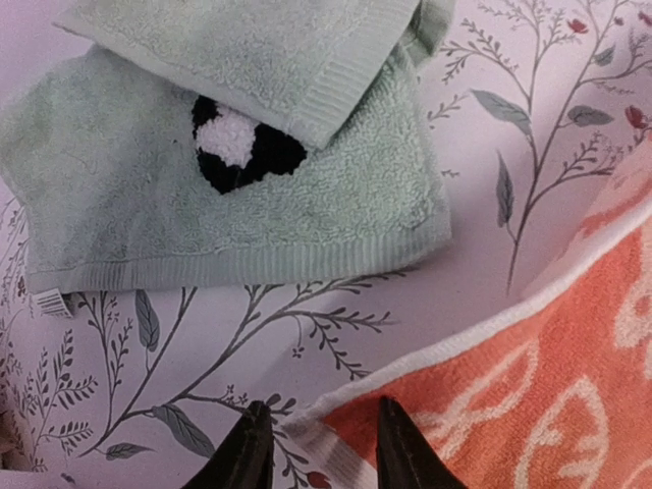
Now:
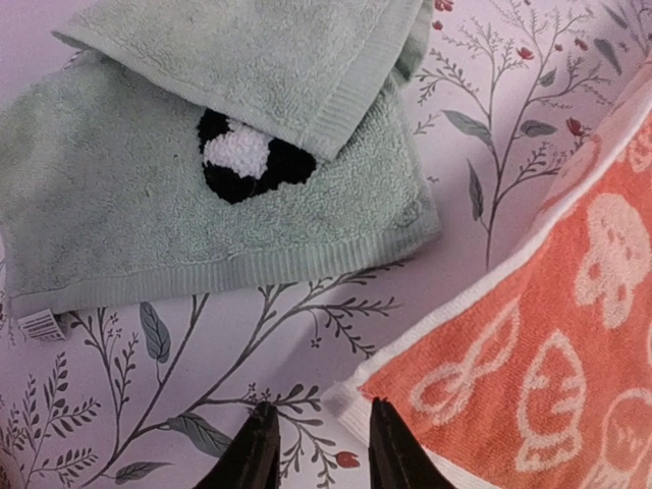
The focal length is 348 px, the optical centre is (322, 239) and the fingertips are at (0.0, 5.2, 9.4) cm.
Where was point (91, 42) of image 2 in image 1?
[82, 31]
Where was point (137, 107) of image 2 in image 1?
[140, 92]
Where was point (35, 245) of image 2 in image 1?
[52, 225]
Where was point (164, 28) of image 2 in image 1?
[152, 10]
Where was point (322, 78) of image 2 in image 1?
[313, 53]
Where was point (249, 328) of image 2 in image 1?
[232, 327]
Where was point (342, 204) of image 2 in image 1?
[335, 199]
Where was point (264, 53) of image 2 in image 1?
[255, 29]
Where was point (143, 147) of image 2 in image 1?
[146, 132]
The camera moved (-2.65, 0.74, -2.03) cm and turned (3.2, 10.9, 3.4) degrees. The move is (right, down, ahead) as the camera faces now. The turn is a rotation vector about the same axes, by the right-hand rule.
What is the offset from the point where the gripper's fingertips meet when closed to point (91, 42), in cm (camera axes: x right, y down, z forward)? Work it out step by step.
Same point in image 1: (82, 31)
Lens distortion: too large to triangulate
Depth by eye ~ 10.8 cm
Right of the camera ~ -9.8 cm
Down from the camera ~ -8.4 cm
Offset = (right, down, depth) - fingertips = (-9.8, -8.4, 10.8) - (0.0, 5.2, 9.4) = (-9.8, -13.6, 1.4) cm
Between the fingers? no
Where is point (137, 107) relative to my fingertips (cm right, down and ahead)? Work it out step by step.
Same point in image 1: (140, 92)
Lens distortion: large, but it mostly cancels out here
Corrected for the turn = (140, 92) rotated by (-3.2, -10.9, -3.4) degrees = (41, 111)
Shift in x = 41 - 137 = -96 px
Pixels from centre = 41 - 322 = -281 px
Depth = (focal length * move right - pixels from centre * move ahead) / shift = (348 * (-2.65) - (-281) * (-2.03)) / (-96) = (-922.2 - 570.43) / (-96) = -1492.63 / (-96) = 15.5 cm
Right of the camera ~ -9.7 cm
Down from the camera ~ -6.9 cm
Offset = (right, down, depth) - fingertips = (-9.7, -6.9, 15.5) - (0.0, 5.2, 9.4) = (-9.7, -12.1, 6.1) cm
Between the fingers? no
